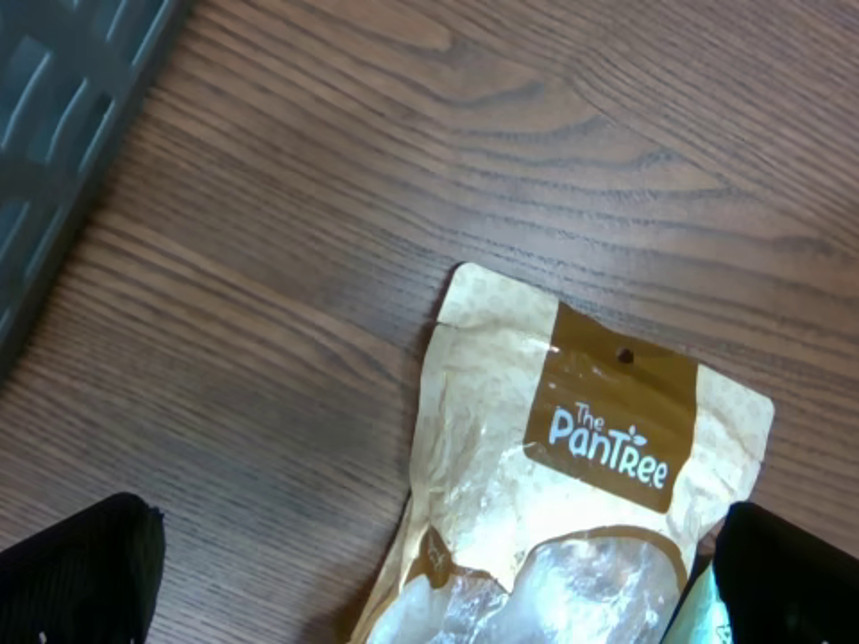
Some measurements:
Please say if the tan pouch is on the left or right of the tool. Reply in plain English.
To grasp the tan pouch, the jaws have to slide right.

Along the approach direction, how far is the tan pouch past the fingertips? Reply in plain English.
Along the gripper's pointing direction, the tan pouch lies ahead of the fingertips by 10.4 cm.

